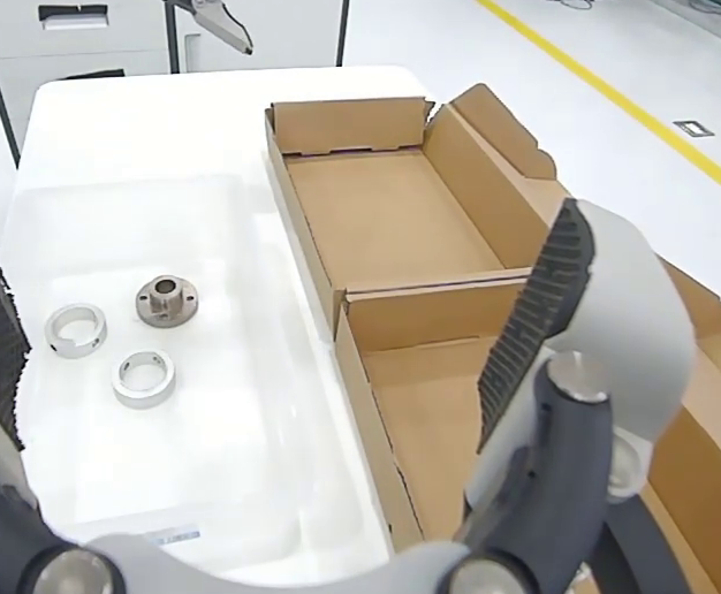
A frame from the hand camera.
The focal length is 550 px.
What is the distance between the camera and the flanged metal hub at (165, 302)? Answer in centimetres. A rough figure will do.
47 centimetres

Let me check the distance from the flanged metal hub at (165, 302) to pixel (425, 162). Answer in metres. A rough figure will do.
0.39 metres

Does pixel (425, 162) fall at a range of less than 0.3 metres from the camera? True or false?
False

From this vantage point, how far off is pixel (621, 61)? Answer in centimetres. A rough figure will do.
280 centimetres

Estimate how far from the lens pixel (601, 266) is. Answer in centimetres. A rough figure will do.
9 centimetres

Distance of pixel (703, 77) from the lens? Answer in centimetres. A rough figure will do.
278 centimetres

